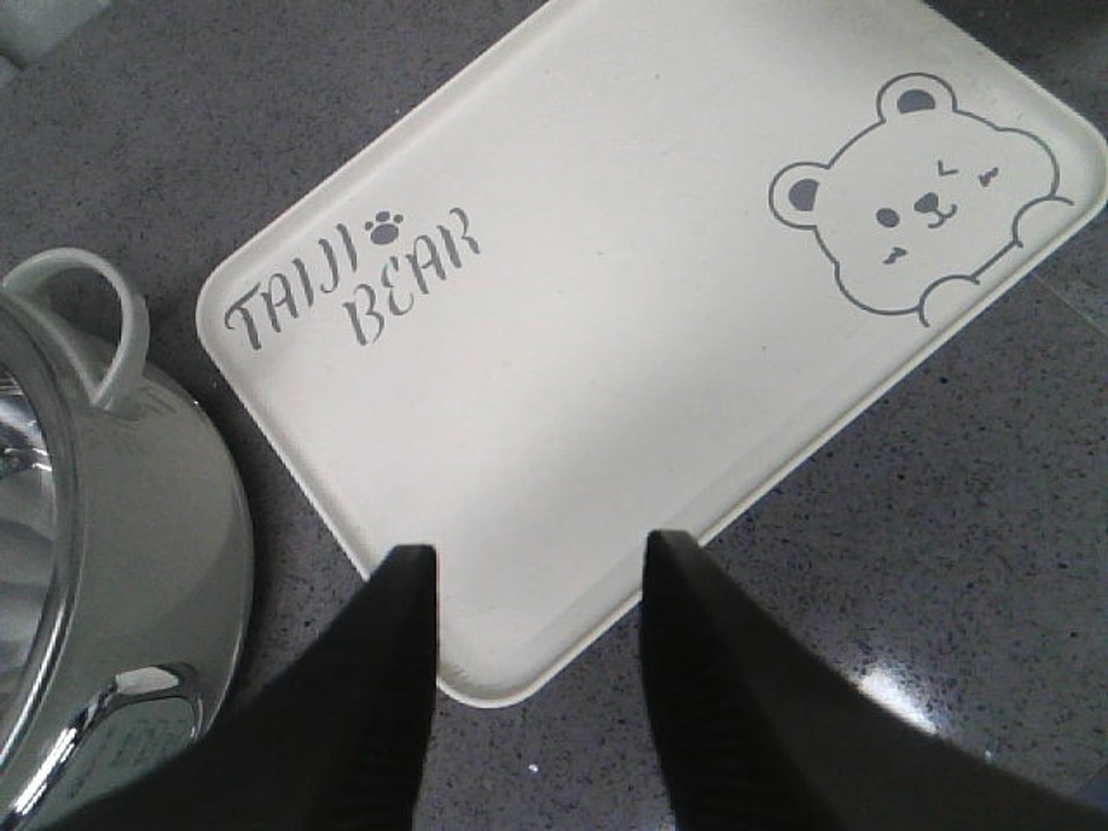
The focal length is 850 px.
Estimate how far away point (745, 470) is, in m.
0.373
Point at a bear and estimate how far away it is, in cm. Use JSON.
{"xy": [921, 203], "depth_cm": 39.6}
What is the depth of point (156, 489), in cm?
32.4
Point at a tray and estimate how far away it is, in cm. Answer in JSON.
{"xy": [655, 246], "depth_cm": 41.6}
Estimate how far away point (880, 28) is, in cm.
42.8
